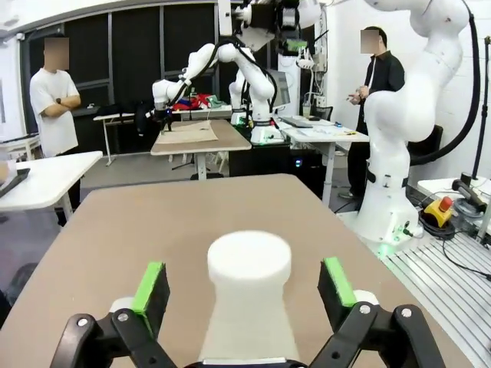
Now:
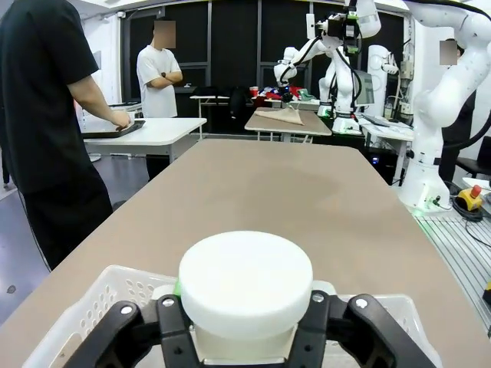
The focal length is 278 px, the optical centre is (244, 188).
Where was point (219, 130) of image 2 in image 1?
[128, 150]
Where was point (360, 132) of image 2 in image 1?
[282, 139]
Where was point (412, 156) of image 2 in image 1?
[373, 180]
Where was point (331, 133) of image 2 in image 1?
[251, 145]
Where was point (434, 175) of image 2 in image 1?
[402, 199]
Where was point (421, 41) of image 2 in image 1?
[334, 32]
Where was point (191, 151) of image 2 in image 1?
[75, 220]
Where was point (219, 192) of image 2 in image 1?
hidden
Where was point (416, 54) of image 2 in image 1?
[328, 45]
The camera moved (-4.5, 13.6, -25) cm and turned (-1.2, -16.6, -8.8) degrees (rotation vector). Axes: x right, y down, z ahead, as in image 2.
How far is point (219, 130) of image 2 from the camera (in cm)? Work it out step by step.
Same point in image 1: (128, 150)
Lens distortion: too large to triangulate
Depth by eye ≈ 494.6 cm
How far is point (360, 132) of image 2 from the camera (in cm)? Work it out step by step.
Same point in image 1: (282, 139)
Lens distortion: too large to triangulate
Depth by eye ≈ 182.7 cm
